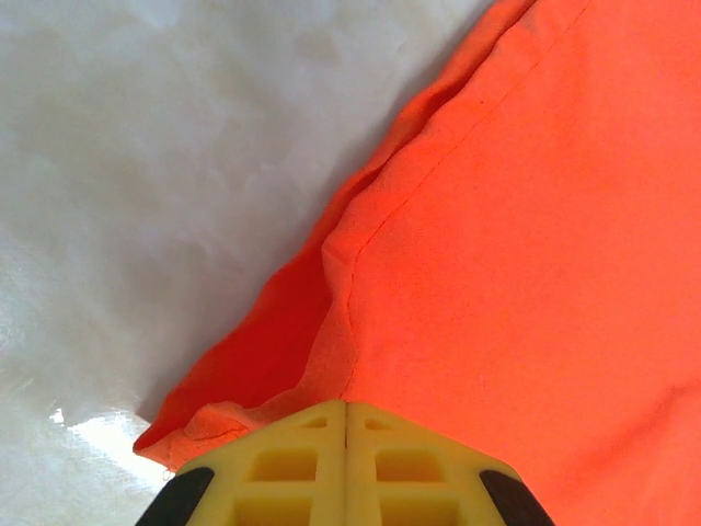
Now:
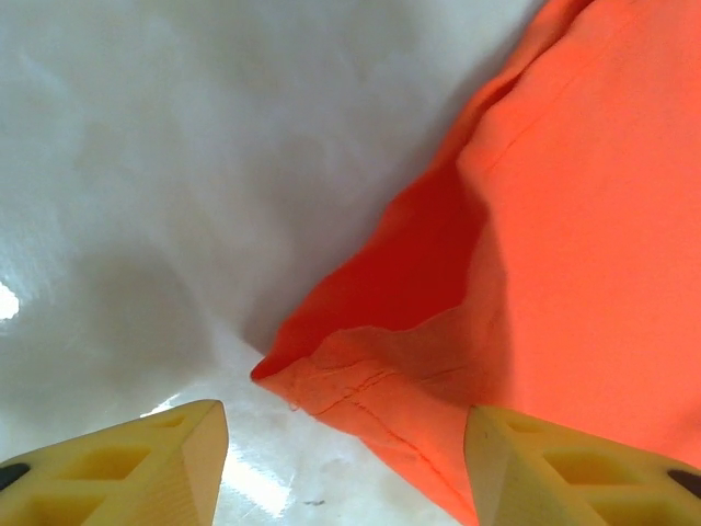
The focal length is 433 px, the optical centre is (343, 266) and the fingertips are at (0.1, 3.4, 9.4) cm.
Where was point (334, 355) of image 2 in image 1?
[203, 427]
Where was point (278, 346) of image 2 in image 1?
[160, 419]
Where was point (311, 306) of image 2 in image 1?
[190, 381]
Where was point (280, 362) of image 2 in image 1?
[159, 434]
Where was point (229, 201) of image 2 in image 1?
[115, 305]
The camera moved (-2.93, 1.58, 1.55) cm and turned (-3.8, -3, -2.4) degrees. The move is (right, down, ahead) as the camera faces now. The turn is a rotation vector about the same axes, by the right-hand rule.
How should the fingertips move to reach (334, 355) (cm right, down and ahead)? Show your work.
Match in image 1: (203, 427)
Lens distortion: small
Corrected for the turn = (203, 427) rotated by (3.8, 3, 2.4) degrees = (225, 388)
Disparity in x = 225 - 334 = -109 px
Pixels from centre = 225 - 343 = -118 px
Depth = (focal length * move right - pixels from centre * move ahead) / disparity = (433 * (-2.93) - (-118) * 1.55) / (-109) = (-1268.69 - (-182.9)) / (-109) = -1085.79 / (-109) = 10.0 cm
Right of the camera = (x - centre x) * depth / focal length = (334 - 343) * 10.0 / 433 = -0.2 cm
Down from the camera = (y - centre y) * depth / focal length = (355 - 266) * 10.0 / 433 = 2.1 cm
From the fingertips = (right, down, depth) - fingertips = (-0.2, 2.1, 10.0) - (0.1, 3.4, 9.4) = (-0.3, -1.3, 0.6) cm
Between the fingers? maybe
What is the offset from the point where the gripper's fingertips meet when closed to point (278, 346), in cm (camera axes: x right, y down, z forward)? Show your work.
Match in image 1: (160, 419)
Lens distortion: small
Corrected for the turn = (160, 419) rotated by (3.8, 3, 2.4) degrees = (184, 378)
Disparity in x = 184 - 278 = -94 px
Pixels from centre = 184 - 343 = -159 px
Depth = (focal length * move right - pixels from centre * move ahead) / disparity = (433 * (-2.93) - (-159) * 1.55) / (-94) = (-1268.69 - (-246.45)) / (-94) = -1022.24 / (-94) = 10.9 cm
Right of the camera = (x - centre x) * depth / focal length = (278 - 343) * 10.9 / 433 = -1.6 cm
Down from the camera = (y - centre y) * depth / focal length = (346 - 266) * 10.9 / 433 = 2.0 cm
From the fingertips = (right, down, depth) - fingertips = (-1.6, 2.0, 10.9) - (0.1, 3.4, 9.4) = (-1.7, -1.4, 1.5) cm
Between the fingers? no
